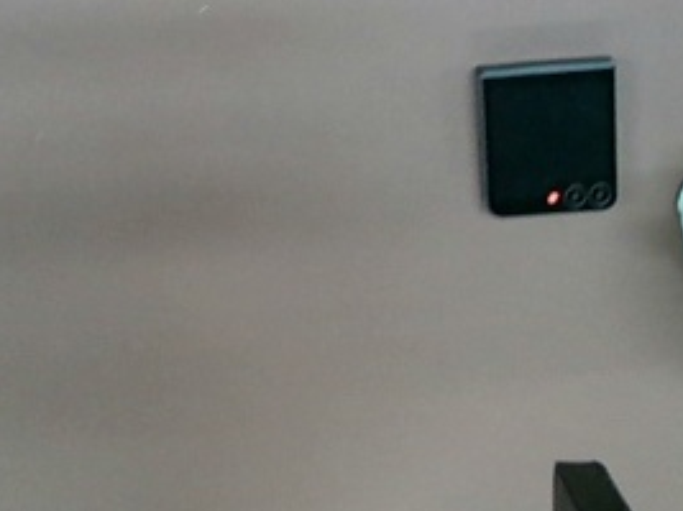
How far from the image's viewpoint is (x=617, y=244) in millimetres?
559

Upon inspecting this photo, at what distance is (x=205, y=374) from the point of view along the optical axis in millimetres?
591

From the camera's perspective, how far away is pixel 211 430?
1.980 feet

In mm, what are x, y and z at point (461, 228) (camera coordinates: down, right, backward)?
(-16, 67, -557)

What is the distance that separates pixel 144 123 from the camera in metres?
0.538

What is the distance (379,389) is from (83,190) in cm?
20.6

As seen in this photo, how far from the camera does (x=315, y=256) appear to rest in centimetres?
56.4

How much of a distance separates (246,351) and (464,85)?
0.650 ft

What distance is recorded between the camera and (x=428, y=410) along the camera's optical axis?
0.597 metres

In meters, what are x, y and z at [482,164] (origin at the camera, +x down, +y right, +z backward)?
(-0.051, 0.077, -0.543)

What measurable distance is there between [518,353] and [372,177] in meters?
0.135

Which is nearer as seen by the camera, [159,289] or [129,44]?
[129,44]

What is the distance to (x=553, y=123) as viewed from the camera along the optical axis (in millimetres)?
526

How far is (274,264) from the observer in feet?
1.857

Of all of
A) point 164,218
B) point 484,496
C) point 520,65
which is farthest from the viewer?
point 484,496

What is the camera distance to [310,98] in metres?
0.532

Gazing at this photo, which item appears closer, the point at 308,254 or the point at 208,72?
the point at 208,72

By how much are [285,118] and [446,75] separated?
0.296 ft

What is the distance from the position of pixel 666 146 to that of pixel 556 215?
0.070 m

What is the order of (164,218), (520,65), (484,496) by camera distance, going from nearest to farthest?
(520,65), (164,218), (484,496)

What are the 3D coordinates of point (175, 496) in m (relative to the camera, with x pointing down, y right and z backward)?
(0.144, -0.101, -0.620)

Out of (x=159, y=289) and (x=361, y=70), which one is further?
(x=159, y=289)
